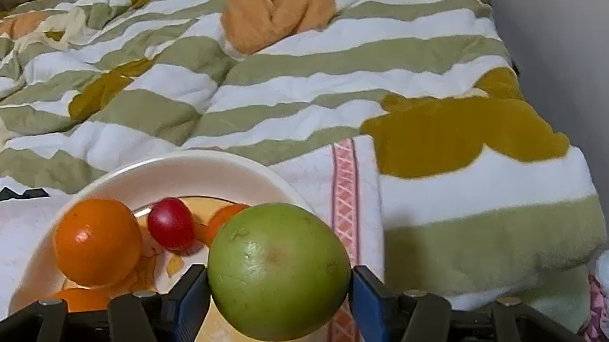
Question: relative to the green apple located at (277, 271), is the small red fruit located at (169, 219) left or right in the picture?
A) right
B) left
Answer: B

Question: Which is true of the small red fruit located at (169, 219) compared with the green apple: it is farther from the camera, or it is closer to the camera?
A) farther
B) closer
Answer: A

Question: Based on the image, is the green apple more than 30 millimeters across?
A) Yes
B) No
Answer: A

